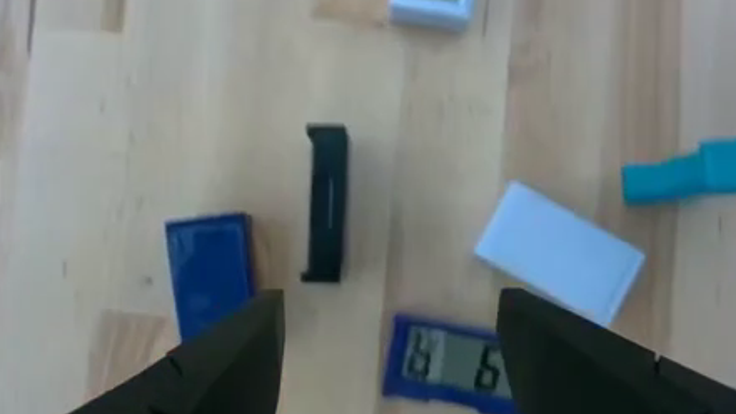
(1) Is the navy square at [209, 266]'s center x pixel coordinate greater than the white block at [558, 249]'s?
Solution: No
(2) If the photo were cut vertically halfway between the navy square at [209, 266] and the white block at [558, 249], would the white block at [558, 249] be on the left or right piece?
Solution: Right
